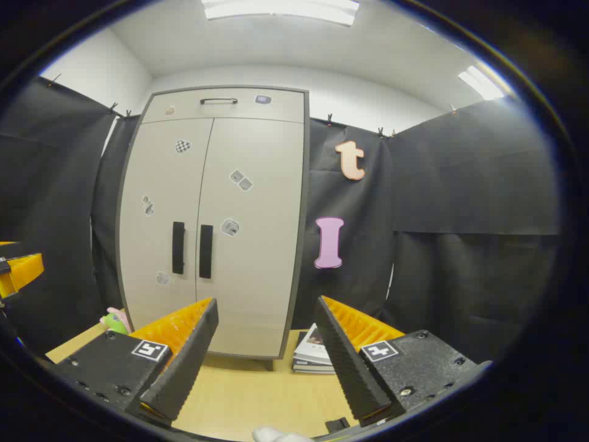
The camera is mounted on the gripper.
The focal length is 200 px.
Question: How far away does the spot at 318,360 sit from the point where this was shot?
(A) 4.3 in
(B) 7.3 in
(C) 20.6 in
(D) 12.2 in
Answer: (C)

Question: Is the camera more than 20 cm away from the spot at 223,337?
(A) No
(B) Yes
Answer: (B)

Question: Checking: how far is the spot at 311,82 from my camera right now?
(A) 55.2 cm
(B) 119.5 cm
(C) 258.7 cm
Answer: (B)

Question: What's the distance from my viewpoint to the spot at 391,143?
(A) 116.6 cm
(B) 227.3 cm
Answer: (A)

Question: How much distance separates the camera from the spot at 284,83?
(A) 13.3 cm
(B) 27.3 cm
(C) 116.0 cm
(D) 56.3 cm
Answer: (C)

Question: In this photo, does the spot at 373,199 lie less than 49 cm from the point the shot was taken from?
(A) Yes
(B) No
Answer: (B)

